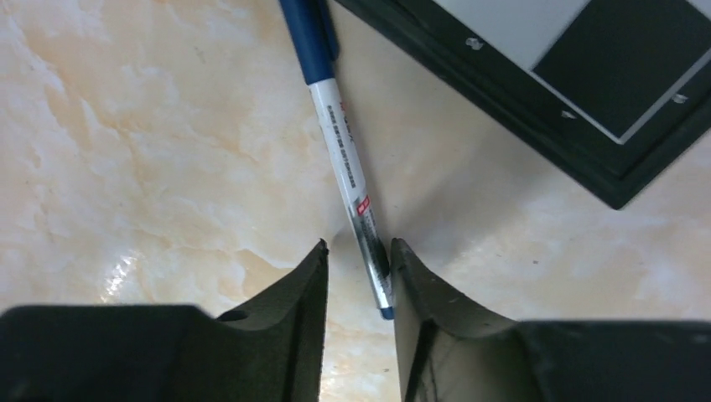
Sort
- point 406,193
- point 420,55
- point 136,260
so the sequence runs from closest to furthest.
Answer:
point 420,55 → point 406,193 → point 136,260

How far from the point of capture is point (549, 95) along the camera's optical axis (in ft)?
0.348

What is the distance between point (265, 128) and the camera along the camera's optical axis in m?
0.144

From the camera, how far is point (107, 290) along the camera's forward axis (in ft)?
0.604

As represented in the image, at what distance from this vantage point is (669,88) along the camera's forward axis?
101 millimetres

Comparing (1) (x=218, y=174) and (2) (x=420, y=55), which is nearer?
(2) (x=420, y=55)

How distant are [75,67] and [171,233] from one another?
0.078 meters

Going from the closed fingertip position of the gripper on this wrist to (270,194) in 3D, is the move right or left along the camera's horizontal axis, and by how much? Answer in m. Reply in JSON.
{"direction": "left", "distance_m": 0.038}

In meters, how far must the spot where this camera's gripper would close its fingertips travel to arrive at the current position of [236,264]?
0.061

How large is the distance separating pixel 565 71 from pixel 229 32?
0.115 metres

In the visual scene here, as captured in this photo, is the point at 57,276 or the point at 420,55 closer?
the point at 420,55

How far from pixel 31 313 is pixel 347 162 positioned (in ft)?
0.344

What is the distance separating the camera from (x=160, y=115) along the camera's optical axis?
0.487ft

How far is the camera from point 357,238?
14.6 cm

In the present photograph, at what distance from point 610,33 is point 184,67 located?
0.144 metres

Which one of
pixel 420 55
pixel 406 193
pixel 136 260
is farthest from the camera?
pixel 136 260

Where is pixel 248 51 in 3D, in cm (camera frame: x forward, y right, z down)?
(13.5, -4.2, -5.6)

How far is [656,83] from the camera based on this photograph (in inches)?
3.98

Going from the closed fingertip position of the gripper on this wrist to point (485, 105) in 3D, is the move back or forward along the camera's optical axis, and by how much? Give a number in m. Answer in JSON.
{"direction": "back", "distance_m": 0.036}

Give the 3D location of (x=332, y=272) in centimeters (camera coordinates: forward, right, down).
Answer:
(10.8, -0.9, 2.1)

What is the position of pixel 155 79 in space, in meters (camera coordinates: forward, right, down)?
(0.144, -0.082, -0.048)

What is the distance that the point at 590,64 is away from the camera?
102 mm

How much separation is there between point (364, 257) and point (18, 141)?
16.5 cm

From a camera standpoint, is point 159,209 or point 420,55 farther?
point 159,209

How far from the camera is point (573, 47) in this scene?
10.1 centimetres

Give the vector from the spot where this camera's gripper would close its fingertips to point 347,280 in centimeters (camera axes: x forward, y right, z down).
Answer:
(1.1, -0.6, 1.6)

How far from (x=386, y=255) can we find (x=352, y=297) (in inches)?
1.07
